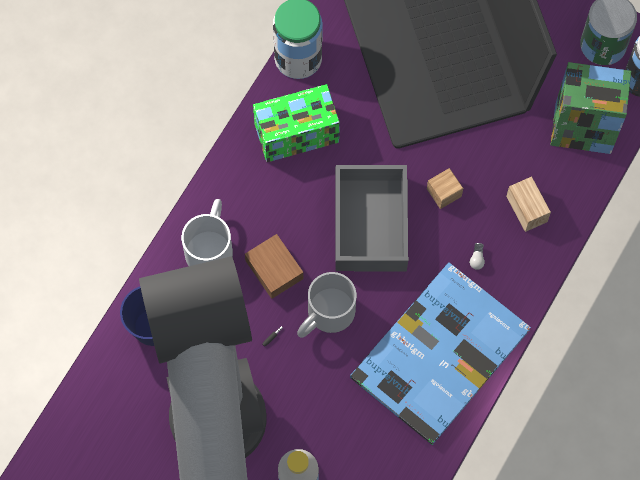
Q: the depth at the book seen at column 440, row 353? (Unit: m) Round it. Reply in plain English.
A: Roughly 2.9 metres.
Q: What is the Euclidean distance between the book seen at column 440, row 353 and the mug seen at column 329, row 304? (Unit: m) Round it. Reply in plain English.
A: roughly 0.2 metres
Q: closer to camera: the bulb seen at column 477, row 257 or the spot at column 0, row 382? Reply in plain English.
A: The bulb seen at column 477, row 257, it seems.
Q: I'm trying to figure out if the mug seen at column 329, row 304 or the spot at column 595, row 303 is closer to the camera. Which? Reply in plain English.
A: Going with the mug seen at column 329, row 304.
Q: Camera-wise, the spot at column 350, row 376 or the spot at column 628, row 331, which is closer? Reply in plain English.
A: Should be the spot at column 350, row 376.
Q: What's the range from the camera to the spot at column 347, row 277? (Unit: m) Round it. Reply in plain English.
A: That's 2.8 metres.
